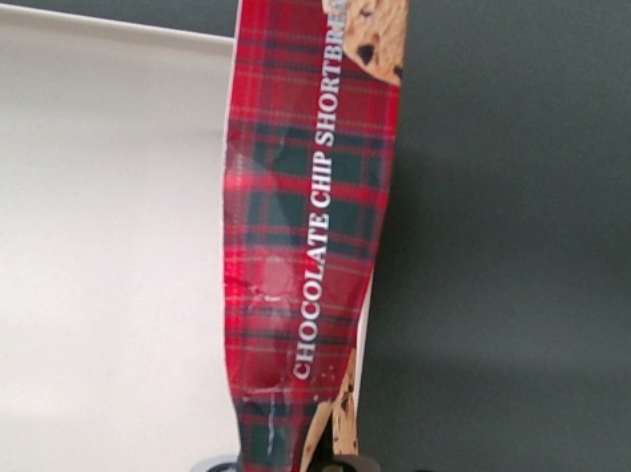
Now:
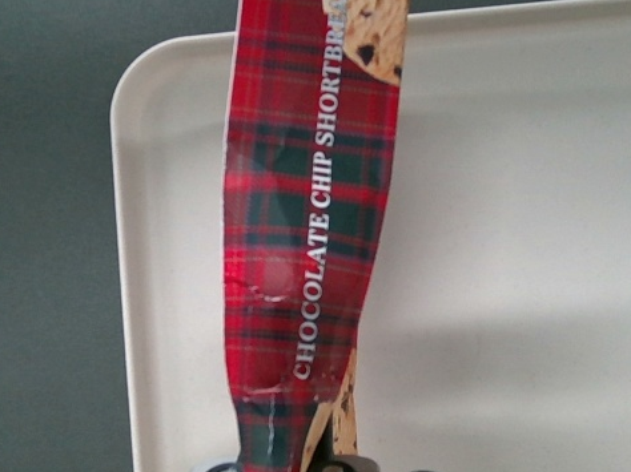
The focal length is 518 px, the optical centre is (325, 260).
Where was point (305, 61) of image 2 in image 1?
moved
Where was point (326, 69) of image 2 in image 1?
moved
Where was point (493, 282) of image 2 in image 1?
out of view
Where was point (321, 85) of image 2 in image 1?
moved
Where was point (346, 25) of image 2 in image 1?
moved
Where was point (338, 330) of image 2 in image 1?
moved
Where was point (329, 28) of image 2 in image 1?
moved
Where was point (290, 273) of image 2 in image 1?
moved
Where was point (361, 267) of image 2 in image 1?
moved
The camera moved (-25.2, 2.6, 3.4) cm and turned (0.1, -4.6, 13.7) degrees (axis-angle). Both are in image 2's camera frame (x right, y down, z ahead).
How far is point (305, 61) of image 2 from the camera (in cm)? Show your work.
In image 1: it moved, so can't triangulate
Depth by eye ~ 10.4 cm
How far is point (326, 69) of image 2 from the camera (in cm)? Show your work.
In image 1: it moved, so can't triangulate
Depth by eye ~ 10.4 cm
